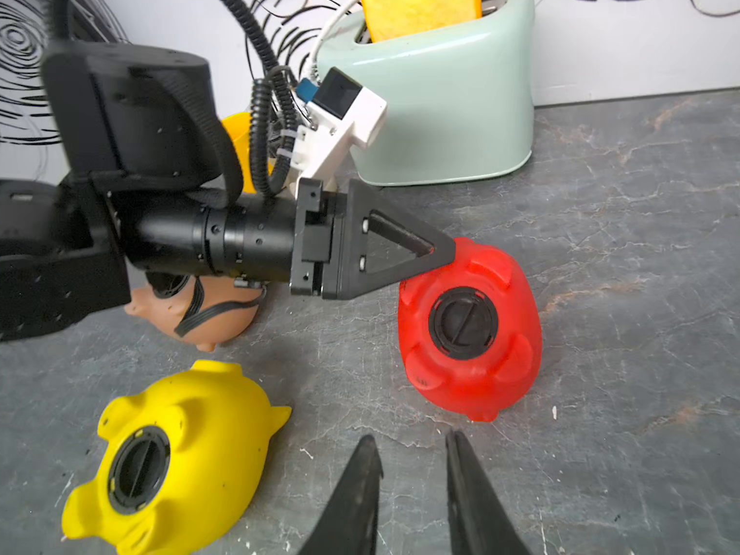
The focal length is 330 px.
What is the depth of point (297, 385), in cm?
31.7
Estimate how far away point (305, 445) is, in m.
0.28
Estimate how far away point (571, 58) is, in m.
0.44
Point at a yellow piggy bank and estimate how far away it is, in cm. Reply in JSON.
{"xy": [177, 457], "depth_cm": 20.5}
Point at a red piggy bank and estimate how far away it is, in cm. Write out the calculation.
Location: (470, 325)
Opposite edges: (409, 381), (529, 287)
Size in pixels = sqrt((529 - 409)**2 + (381 - 287)**2) = 152 px
True size ~ 9.5 cm
Distance = focal length * true size / size in pixels = 330 * 9.5 / 152 = 20.6 cm
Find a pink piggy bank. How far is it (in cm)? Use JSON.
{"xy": [208, 320], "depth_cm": 30.9}
